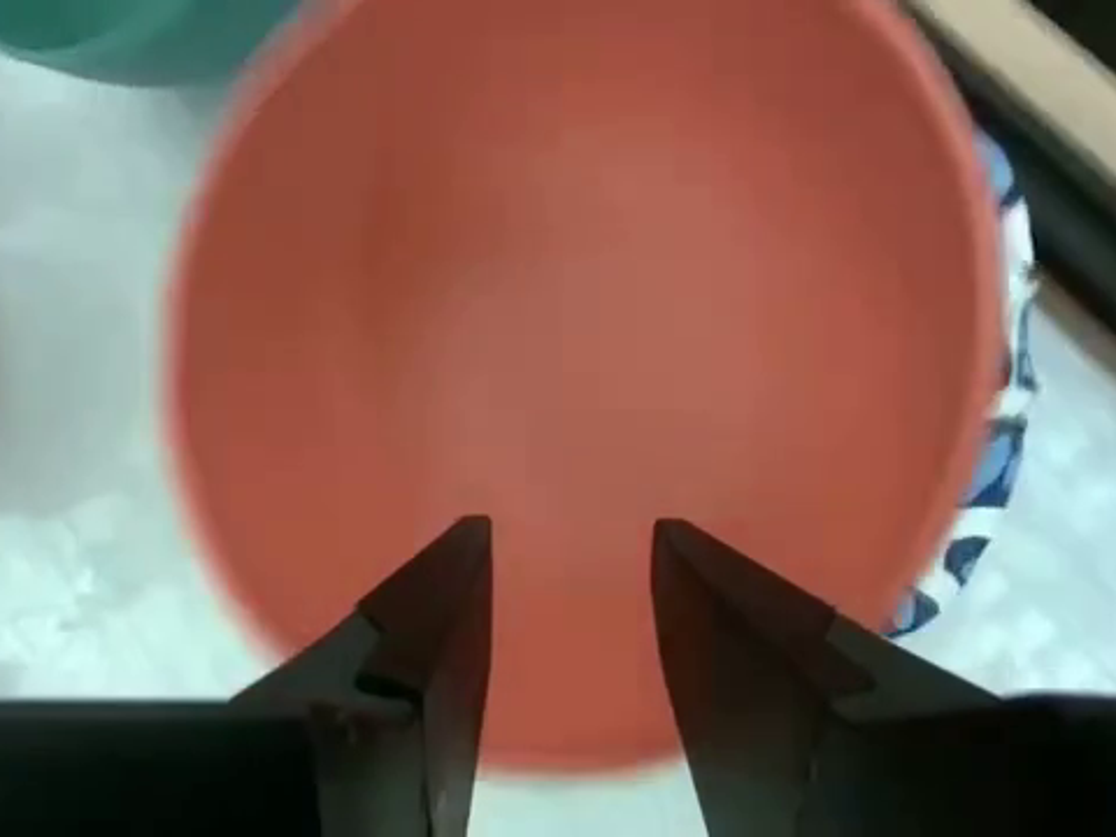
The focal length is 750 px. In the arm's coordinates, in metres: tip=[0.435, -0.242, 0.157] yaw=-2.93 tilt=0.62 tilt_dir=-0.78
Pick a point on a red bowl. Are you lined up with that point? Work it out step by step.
Red bowl: pixel (582, 303)
Where the gripper would land if lowered vertically: (692, 543)
Offset right in the picture ≈ -0.020 m
Offset up in the picture ≈ 0.064 m
Picture right, in the arm's axes = (cos(yaw), sin(yaw)) = (cos(-2.93), sin(-2.93)) = (-0.978, -0.210)
Picture up, in the arm's axes = (-sin(yaw), cos(yaw)) = (0.210, -0.978)
Move = offset right × picture right + offset up × picture up = -0.020 × (-0.978, -0.210) + 0.064 × (0.210, -0.978) = (0.033, -0.058) m
Target = tip + move = (0.435, -0.242) + (0.033, -0.058) = (0.468, -0.300) m
Length of the move = √(0.033² + (-0.058)²) = 0.067 m
Lined up (within 0.02 m)? 0.067 ≥ 0.02, so no
